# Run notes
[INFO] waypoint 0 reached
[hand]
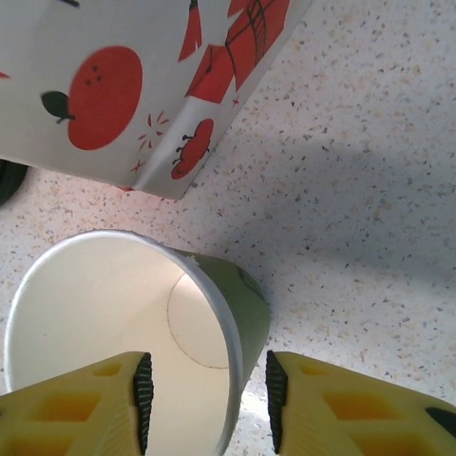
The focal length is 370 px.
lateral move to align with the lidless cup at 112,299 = left: 44 mm
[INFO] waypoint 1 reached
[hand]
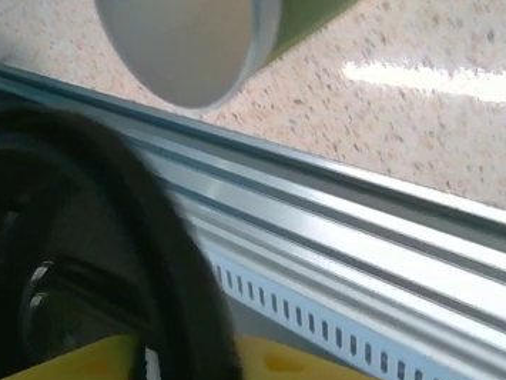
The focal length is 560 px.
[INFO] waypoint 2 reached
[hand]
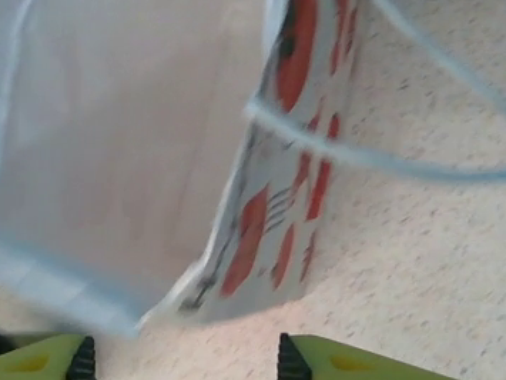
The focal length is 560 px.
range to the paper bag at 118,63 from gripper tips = 265 mm
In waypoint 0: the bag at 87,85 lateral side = left
